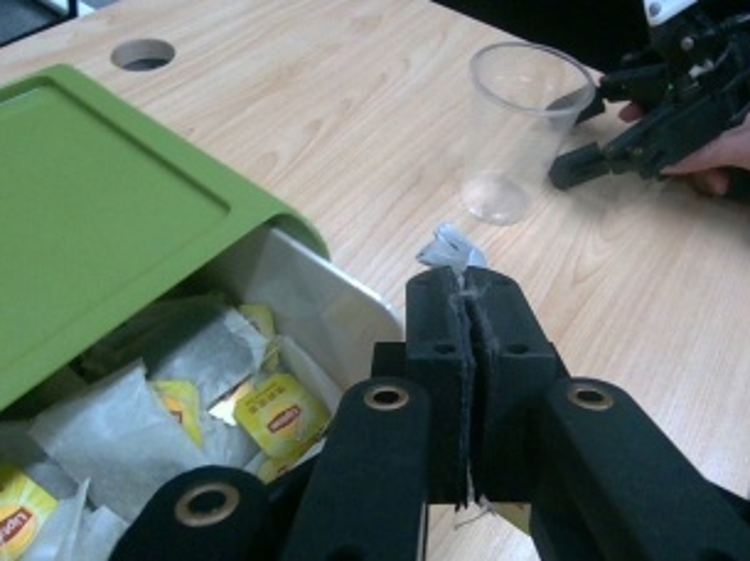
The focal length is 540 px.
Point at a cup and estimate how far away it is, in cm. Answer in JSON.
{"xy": [532, 84], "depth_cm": 32.8}
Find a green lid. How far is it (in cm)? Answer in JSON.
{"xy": [62, 207], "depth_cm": 16.7}
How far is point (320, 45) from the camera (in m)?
0.466
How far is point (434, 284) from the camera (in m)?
0.114
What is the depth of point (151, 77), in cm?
41.9
